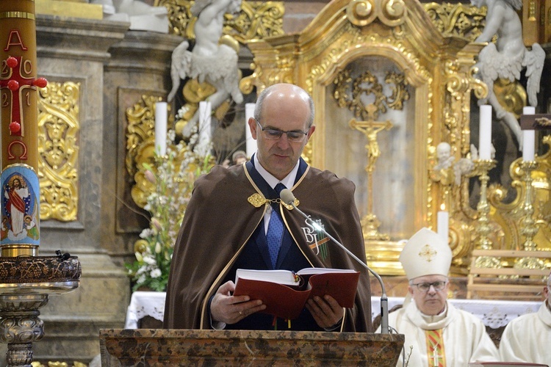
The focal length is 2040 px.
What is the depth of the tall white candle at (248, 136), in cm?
1480.1
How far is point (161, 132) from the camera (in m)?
15.102
